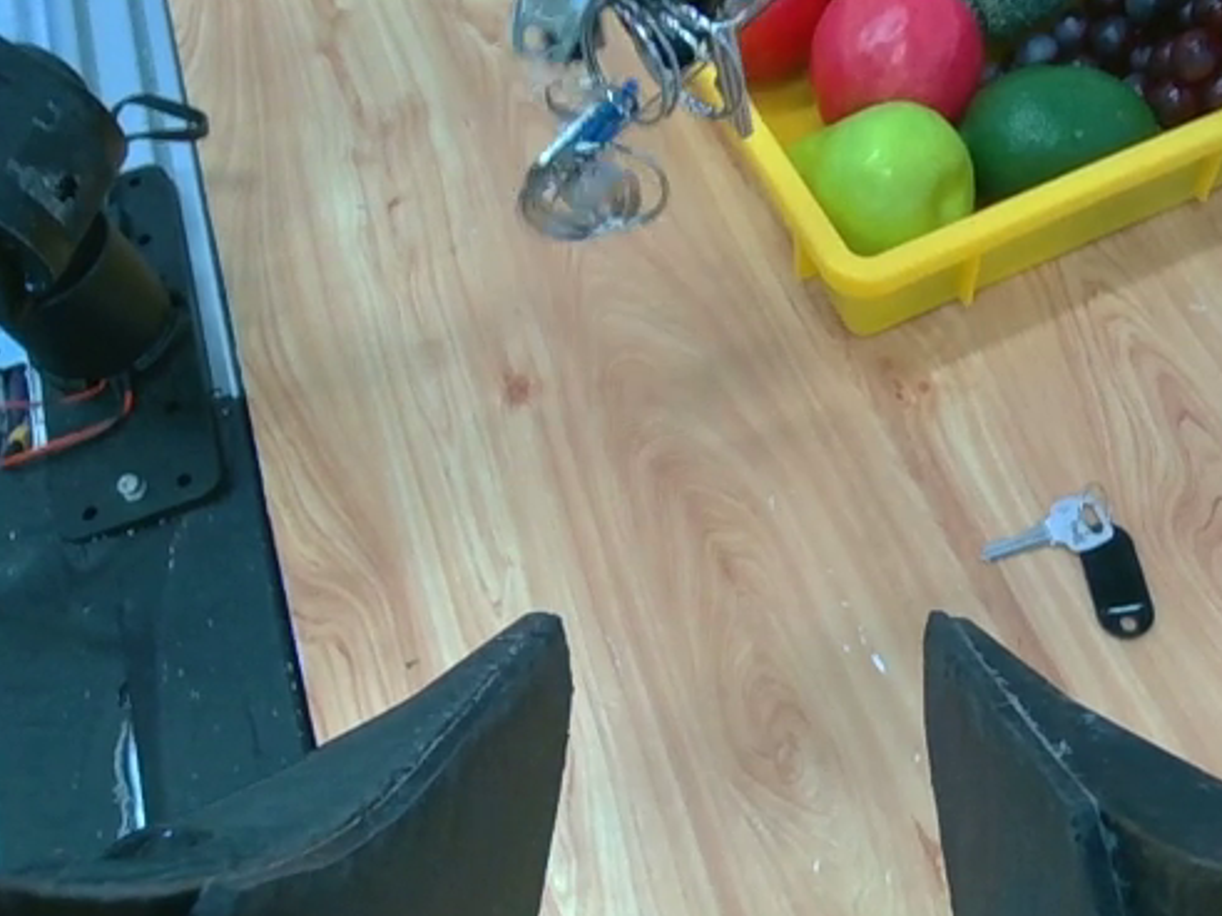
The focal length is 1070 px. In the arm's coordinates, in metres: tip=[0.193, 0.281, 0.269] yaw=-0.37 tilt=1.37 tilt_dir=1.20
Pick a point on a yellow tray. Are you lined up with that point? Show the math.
Yellow tray: pixel (889, 285)
Spot straight below the gripper: (757, 906)
Gap right in the image ≈ 0.054 m
Gap up in the image ≈ 0.219 m
Image right, in the arm's axes = (cos(yaw), sin(yaw)) = (cos(-0.37), sin(-0.37)) = (0.932, -0.362)
Image up, in the arm's axes = (-sin(yaw), cos(yaw)) = (0.362, 0.932)
Move = gap right × image right + gap up × image up = 0.054 × (0.932, -0.362) + 0.219 × (0.362, 0.932) = (0.130, 0.185) m
Goal = tip + move = (0.193, 0.281) + (0.130, 0.185) = (0.323, 0.466) m
Distance to move = √(0.130² + 0.185²) = 0.226 m
Lined up (within 0.02 m)? 0.226 ≥ 0.02, so no
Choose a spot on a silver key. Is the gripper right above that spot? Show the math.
Silver key: pixel (1073, 531)
Spot straight below the gripper: (757, 906)
Gap right in the image ≈ 0.126 m
Gap up in the image ≈ 0.139 m
Image right, in the arm's axes = (cos(yaw), sin(yaw)) = (cos(-0.37), sin(-0.37)) = (0.932, -0.362)
Image up, in the arm's axes = (-sin(yaw), cos(yaw)) = (0.362, 0.932)
Move = gap right × image right + gap up × image up = 0.126 × (0.932, -0.362) + 0.139 × (0.362, 0.932) = (0.168, 0.084) m
Goal = tip + move = (0.193, 0.281) + (0.168, 0.084) = (0.361, 0.365) m
Distance to move = √(0.168² + 0.084²) = 0.188 m
Lined up (within 0.02 m)? 0.188 ≥ 0.02, so no
